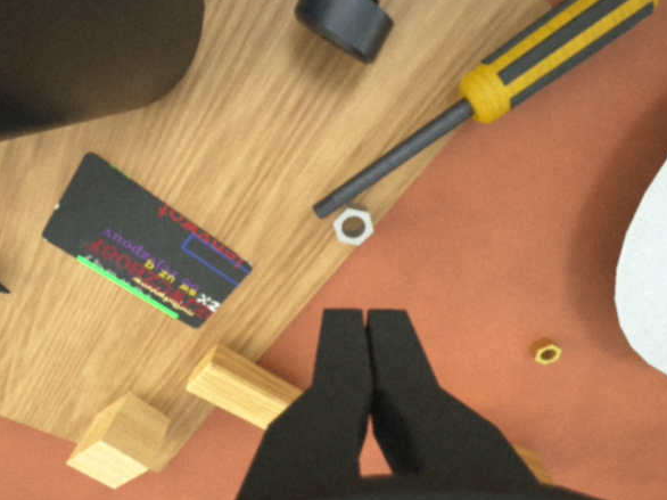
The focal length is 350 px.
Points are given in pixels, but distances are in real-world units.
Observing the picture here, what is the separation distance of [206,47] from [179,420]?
21.8 centimetres

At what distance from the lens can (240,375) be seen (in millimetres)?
189

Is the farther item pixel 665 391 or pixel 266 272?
pixel 665 391

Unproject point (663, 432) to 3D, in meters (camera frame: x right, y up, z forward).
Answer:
(0.226, -0.125, 0.244)

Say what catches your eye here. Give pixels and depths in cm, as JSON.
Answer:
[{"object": "card", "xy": [142, 243], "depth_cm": 16.6}, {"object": "nut", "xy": [353, 234], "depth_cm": 16.3}, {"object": "cube", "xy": [121, 441], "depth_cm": 19.2}, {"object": "screwdriver", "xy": [518, 71], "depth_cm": 11.8}, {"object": "block", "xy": [240, 386], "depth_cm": 18.8}]

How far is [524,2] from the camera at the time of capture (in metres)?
0.127

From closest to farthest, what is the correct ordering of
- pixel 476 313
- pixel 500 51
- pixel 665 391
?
pixel 500 51, pixel 476 313, pixel 665 391

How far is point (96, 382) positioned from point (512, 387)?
257 millimetres

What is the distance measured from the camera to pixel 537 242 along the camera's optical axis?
0.569 feet

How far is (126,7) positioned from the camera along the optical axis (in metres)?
0.079

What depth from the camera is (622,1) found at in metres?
0.110

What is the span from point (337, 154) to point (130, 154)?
0.287 feet

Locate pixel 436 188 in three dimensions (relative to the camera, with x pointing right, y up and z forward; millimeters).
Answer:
(46, 27, 160)

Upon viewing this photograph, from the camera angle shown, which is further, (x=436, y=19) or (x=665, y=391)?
(x=665, y=391)

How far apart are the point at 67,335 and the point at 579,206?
27.2cm

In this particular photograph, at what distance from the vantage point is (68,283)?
0.577ft

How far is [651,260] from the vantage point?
0.539 feet

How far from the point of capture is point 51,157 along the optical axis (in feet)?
0.483
